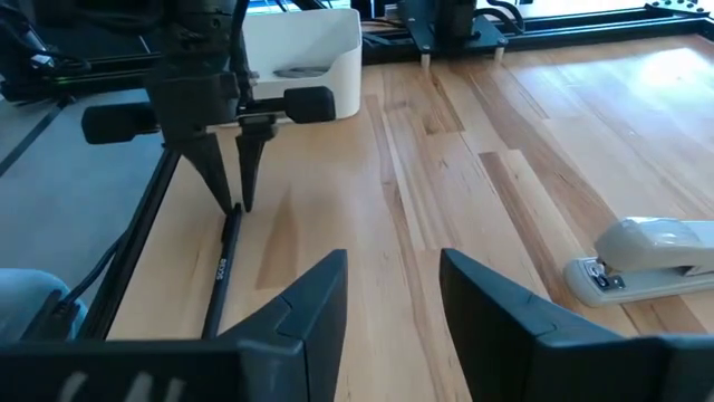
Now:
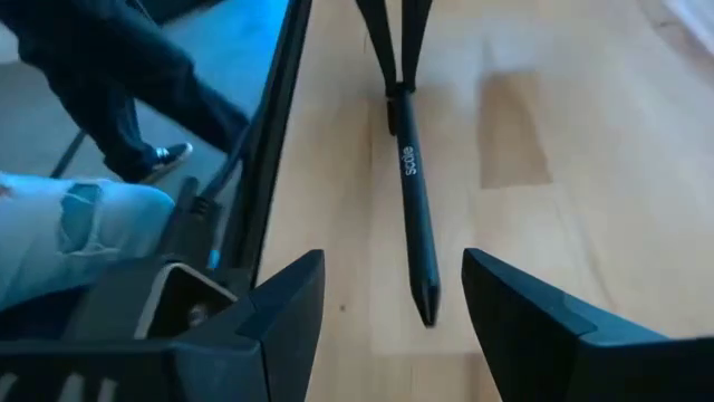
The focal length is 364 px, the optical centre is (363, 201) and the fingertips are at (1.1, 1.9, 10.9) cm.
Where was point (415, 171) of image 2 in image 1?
[222, 277]
